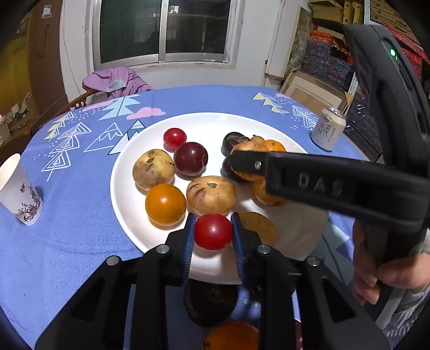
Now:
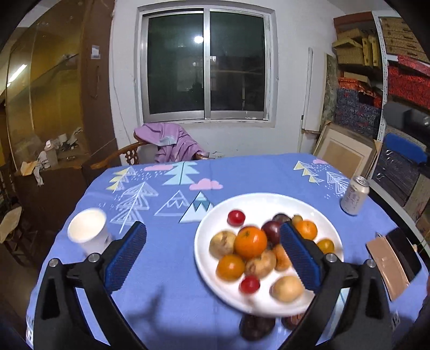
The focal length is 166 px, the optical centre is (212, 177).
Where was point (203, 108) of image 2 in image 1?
[157, 51]
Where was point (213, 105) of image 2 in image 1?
[169, 49]
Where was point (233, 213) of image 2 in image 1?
[170, 132]
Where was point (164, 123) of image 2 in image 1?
[113, 68]
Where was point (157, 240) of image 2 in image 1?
[81, 179]
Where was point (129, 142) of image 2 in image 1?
[79, 95]
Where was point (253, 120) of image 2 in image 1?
[212, 62]
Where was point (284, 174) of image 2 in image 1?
[241, 101]
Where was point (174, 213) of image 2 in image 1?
[105, 146]
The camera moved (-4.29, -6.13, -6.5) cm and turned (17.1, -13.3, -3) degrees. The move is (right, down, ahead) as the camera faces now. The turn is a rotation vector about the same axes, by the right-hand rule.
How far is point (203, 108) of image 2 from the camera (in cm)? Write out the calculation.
Same point in image 1: (157, 51)
Lens distortion: too large to triangulate
Depth ≈ 134.7 cm
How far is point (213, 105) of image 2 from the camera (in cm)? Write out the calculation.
Same point in image 1: (169, 49)
Lens distortion: too large to triangulate
Depth ≈ 133.5 cm
